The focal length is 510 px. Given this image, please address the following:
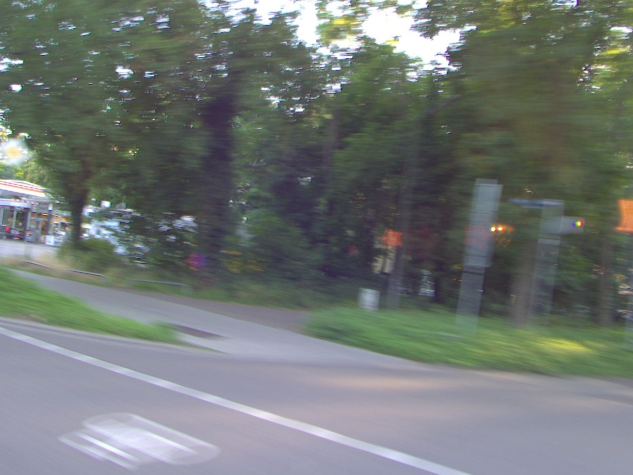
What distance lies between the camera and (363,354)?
10635mm

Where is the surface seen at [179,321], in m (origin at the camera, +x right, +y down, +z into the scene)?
(-3.02, 1.78, 10.89)

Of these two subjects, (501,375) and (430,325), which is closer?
(501,375)

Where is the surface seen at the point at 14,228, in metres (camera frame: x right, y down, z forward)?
(-32.63, -0.99, 52.56)

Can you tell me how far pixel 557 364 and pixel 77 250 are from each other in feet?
60.5

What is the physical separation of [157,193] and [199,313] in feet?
28.6

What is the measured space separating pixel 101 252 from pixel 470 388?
56.0 feet

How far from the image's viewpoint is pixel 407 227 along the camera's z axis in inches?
877

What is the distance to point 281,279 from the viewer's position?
64.1 ft

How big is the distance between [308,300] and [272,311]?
186 cm

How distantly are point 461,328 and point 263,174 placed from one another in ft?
55.0

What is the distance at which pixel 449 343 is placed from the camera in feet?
38.8

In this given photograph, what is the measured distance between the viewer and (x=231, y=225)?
59.1 feet

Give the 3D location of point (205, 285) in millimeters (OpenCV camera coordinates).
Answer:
(-3951, 1632, 17732)

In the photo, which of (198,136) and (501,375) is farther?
(198,136)

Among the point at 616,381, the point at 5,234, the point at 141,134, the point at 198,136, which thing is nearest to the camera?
the point at 616,381

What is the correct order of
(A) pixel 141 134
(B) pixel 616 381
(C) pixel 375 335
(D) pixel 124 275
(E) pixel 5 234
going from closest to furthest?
(C) pixel 375 335 < (B) pixel 616 381 < (D) pixel 124 275 < (A) pixel 141 134 < (E) pixel 5 234

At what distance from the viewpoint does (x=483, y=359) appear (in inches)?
449

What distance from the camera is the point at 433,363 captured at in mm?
10829

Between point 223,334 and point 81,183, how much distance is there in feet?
47.1

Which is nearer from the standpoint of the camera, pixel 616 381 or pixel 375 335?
pixel 375 335

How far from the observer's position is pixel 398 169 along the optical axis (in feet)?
79.0

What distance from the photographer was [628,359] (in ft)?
47.7
